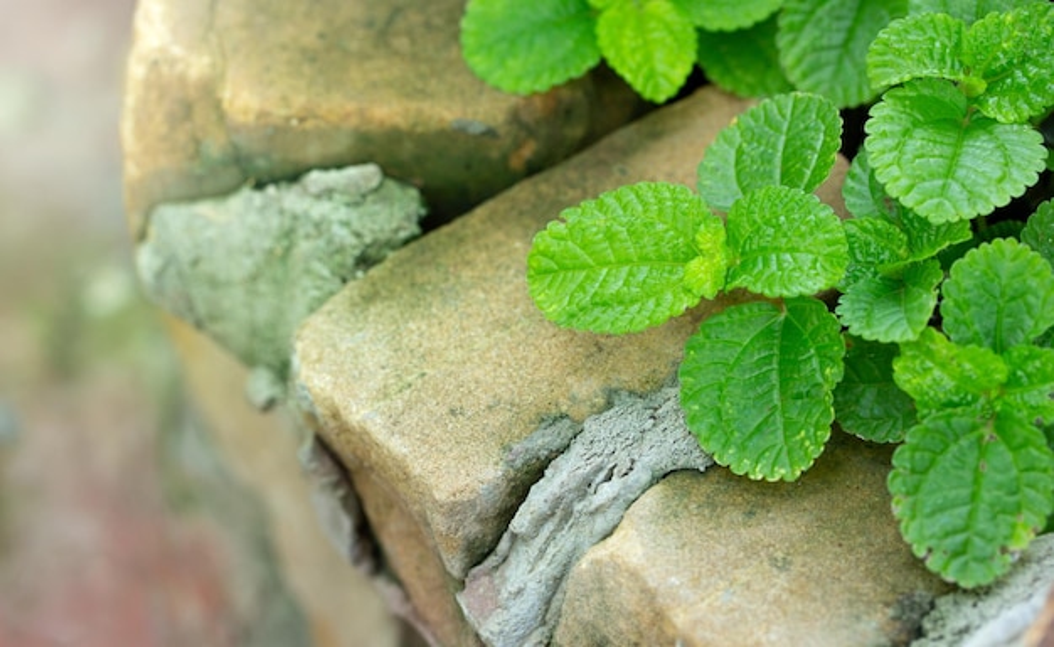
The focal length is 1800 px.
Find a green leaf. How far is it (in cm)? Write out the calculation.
Position in the image: (627, 260)
Edge pixels: (529, 287), (723, 231)
Size in pixels = √((723 - 529)² + (287 - 231)²) = 202 px
Actual size ≈ 3.8 cm
Distance = focal length · actual size / size in pixels = 1800 · 3.8 / 202 = 33.9 cm
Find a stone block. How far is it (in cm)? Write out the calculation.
Position in the image: (484, 352)
Edge pixels: (367, 514), (706, 90)
Size in pixels = √((706 - 367)² + (514 - 90)²) = 543 px
Actual size ≈ 10.9 cm
Distance = focal length · actual size / size in pixels = 1800 · 10.9 / 543 = 36.1 cm
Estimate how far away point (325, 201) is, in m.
0.400
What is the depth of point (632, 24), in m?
0.391
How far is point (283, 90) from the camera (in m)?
0.399
